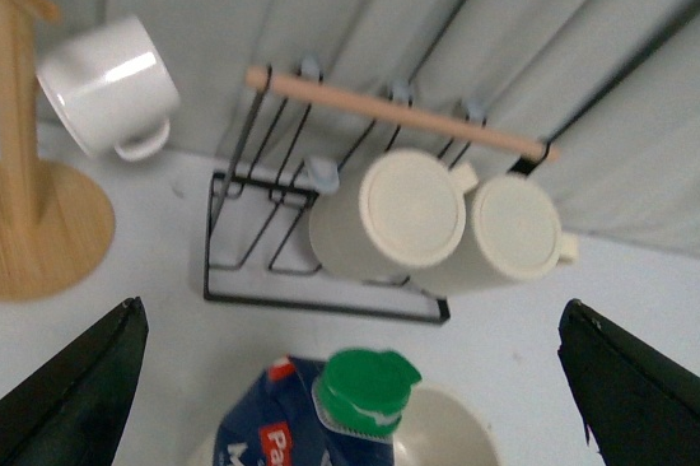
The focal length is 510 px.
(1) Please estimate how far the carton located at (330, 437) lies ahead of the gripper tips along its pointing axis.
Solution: Estimated 25mm.
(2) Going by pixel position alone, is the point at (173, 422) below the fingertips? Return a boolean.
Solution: True.
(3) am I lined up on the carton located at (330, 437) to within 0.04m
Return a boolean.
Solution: False
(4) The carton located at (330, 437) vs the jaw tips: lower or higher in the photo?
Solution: In the photo, the carton located at (330, 437) appears lower than the jaw tips.
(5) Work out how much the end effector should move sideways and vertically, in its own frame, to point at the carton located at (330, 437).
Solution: Shift 2mm to the right and 79mm down.
